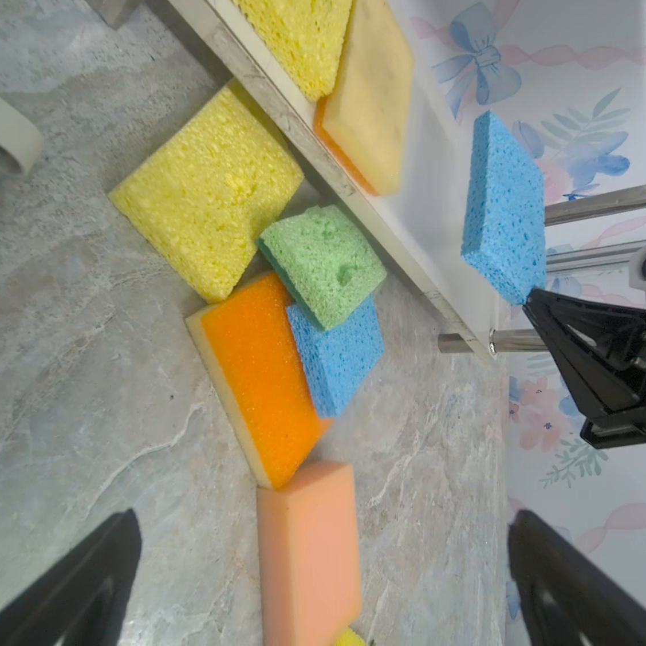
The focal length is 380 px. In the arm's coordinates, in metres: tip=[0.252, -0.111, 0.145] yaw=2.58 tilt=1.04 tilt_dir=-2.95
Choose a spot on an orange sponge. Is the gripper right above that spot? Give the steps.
Orange sponge: pixel (241, 332)
Spot straight below the gripper: (89, 464)
Error right in the image ≈ 0.068 m
Error up in the image ≈ 0.061 m
Image right, in the arm's axes = (cos(yaw), sin(yaw)) = (cos(2.58), sin(2.58)) = (-0.846, 0.533)
Image up, in the arm's axes = (-sin(yaw), cos(yaw)) = (-0.533, -0.846)
Move = error right * image right + error up * image up = 0.068 * (-0.846, 0.533) + 0.061 * (-0.533, -0.846) = (-0.090, -0.015) m
Goal = tip + move = (0.252, -0.111) + (-0.090, -0.015) = (0.162, -0.126) m
Length of the move = sqrt((-0.090)^2 + (-0.015)^2) = 0.091 m
Lined up (within 0.02 m)? 0.091 >= 0.02, so no
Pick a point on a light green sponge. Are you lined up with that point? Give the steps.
Light green sponge: pixel (318, 251)
Spot straight below the gripper: (89, 464)
Error right in the image ≈ 0.110 m
Error up in the image ≈ 0.113 m
Image right, in the arm's axes = (cos(yaw), sin(yaw)) = (cos(2.58), sin(2.58)) = (-0.846, 0.533)
Image up, in the arm's axes = (-sin(yaw), cos(yaw)) = (-0.533, -0.846)
Move = error right * image right + error up * image up = 0.110 * (-0.846, 0.533) + 0.113 * (-0.533, -0.846) = (-0.153, -0.037) m
Goal = tip + move = (0.252, -0.111) + (-0.153, -0.037) = (0.099, -0.148) m
Length of the move = sqrt((-0.153)^2 + (-0.037)^2) = 0.157 m
Lined up (within 0.02 m)? 0.157 >= 0.02, so no
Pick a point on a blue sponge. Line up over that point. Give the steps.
Blue sponge: pixel (505, 205)
Spot straight below the gripper: (89, 464)
Error right in the image ≈ 0.190 m
Error up in the image ≈ 0.143 m
Image right, in the arm's axes = (cos(yaw), sin(yaw)) = (cos(2.58), sin(2.58)) = (-0.846, 0.533)
Image up, in the arm's axes = (-sin(yaw), cos(yaw)) = (-0.533, -0.846)
Move = error right * image right + error up * image up = 0.190 * (-0.846, 0.533) + 0.143 * (-0.533, -0.846) = (-0.237, -0.020) m
Goal = tip + move = (0.252, -0.111) + (-0.237, -0.020) = (0.015, -0.131) m
Length of the move = sqrt((-0.237)^2 + (-0.020)^2) = 0.238 m
Lined up before the move (within 0.02 m)? 0.238 >= 0.02, so no
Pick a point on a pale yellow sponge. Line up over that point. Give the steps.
Pale yellow sponge: pixel (203, 196)
Spot straight below the gripper: (89, 464)
Error right in the image ≈ 0.039 m
Error up in the image ≈ 0.131 m
Image right, in the arm's axes = (cos(yaw), sin(yaw)) = (cos(2.58), sin(2.58)) = (-0.846, 0.533)
Image up, in the arm's axes = (-sin(yaw), cos(yaw)) = (-0.533, -0.846)
Move = error right * image right + error up * image up = 0.039 * (-0.846, 0.533) + 0.131 * (-0.533, -0.846) = (-0.103, -0.090) m
Goal = tip + move = (0.252, -0.111) + (-0.103, -0.090) = (0.149, -0.201) m
Length of the move = sqrt((-0.103)^2 + (-0.090)^2) = 0.137 m
Lined up before the move (within 0.02 m)? 0.137 >= 0.02, so no
